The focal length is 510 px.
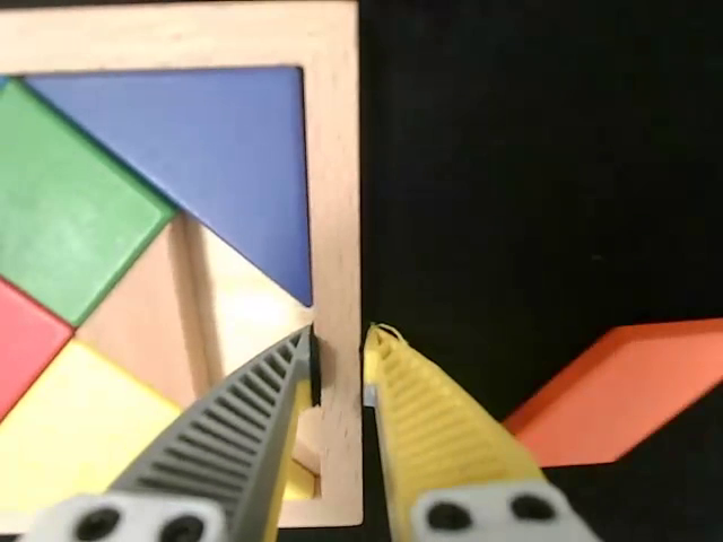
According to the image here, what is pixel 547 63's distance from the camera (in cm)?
9.9

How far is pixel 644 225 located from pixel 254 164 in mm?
85

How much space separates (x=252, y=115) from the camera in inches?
3.98

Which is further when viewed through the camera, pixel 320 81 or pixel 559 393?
pixel 559 393

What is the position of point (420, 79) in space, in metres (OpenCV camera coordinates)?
(0.014, -0.036, 0.100)

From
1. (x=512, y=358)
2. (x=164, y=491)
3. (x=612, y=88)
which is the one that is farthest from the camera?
(x=512, y=358)

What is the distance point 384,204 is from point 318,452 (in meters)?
0.07

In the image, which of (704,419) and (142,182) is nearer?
(142,182)

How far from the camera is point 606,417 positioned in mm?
128

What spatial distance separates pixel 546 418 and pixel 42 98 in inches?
5.20

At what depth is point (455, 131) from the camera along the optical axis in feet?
0.34

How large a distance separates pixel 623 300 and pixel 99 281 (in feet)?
0.39

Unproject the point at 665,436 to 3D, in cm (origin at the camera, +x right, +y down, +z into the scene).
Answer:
(8.2, 4.4, 13.3)

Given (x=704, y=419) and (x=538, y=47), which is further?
(x=704, y=419)

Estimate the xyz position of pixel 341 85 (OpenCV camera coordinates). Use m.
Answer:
(-0.001, -0.034, 0.096)

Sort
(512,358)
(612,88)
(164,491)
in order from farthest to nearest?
(512,358), (612,88), (164,491)

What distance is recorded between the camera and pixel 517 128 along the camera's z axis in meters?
0.10

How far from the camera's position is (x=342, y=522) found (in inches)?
5.57

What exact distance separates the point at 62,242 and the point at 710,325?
0.15 metres

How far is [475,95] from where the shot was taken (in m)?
0.10

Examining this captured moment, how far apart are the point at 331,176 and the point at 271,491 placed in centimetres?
6.0

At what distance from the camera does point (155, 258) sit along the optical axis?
116 mm

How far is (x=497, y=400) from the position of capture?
128 millimetres
